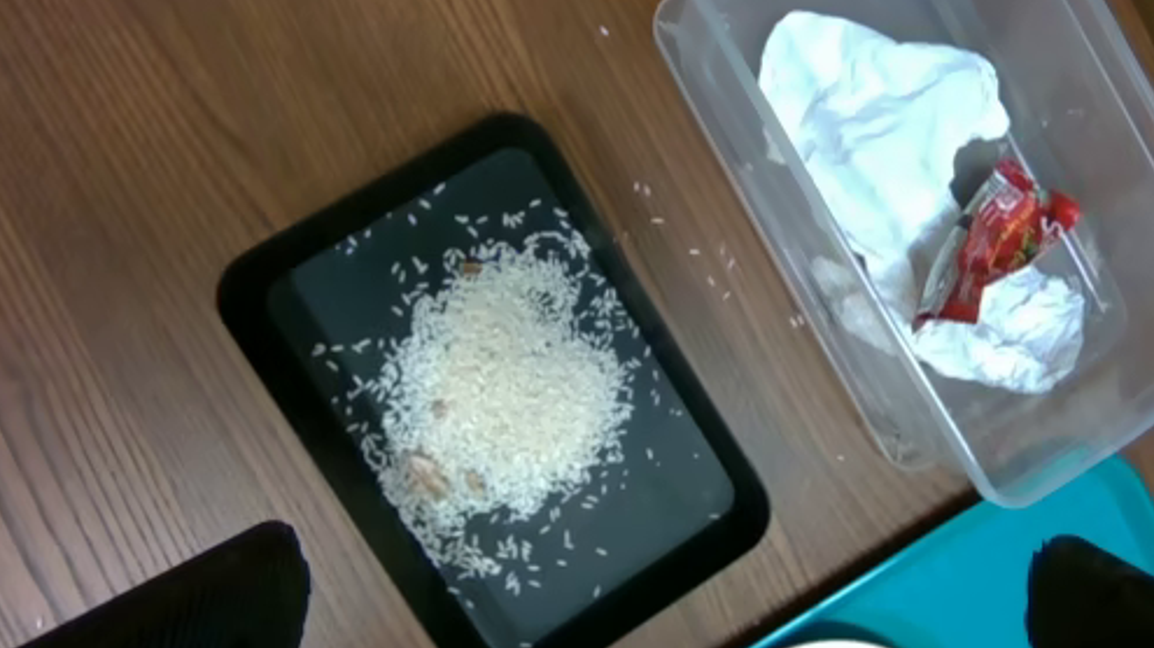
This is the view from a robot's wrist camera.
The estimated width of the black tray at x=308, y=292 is 0.201m.
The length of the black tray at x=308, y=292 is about 0.288m.
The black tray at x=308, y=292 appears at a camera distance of 0.408m.
